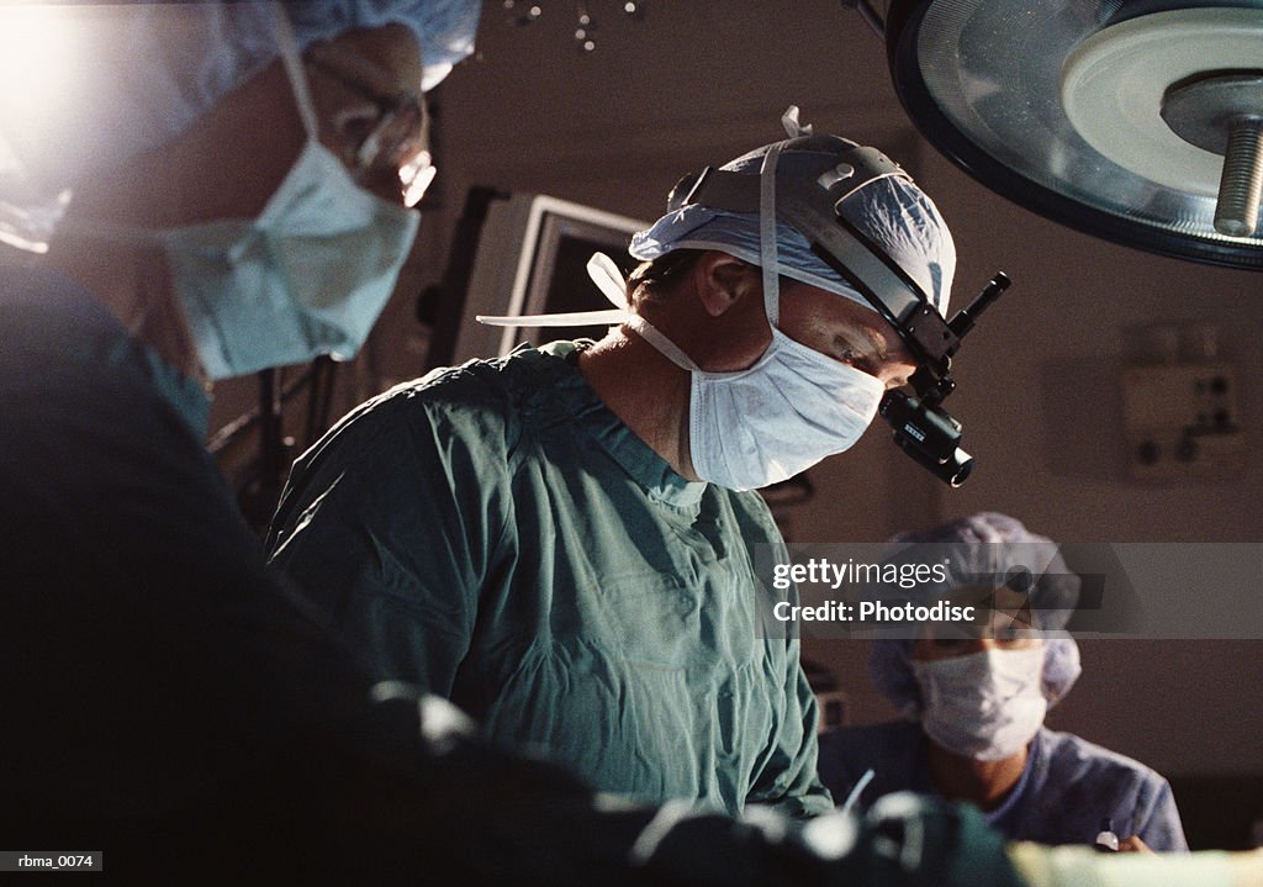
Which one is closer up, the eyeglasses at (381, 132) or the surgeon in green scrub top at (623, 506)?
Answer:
The eyeglasses.
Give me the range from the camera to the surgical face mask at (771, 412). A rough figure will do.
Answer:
About 1.5 meters.
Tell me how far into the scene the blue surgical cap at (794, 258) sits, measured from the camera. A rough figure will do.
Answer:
About 1.5 meters.
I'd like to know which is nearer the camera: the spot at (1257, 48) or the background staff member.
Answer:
The spot at (1257, 48).
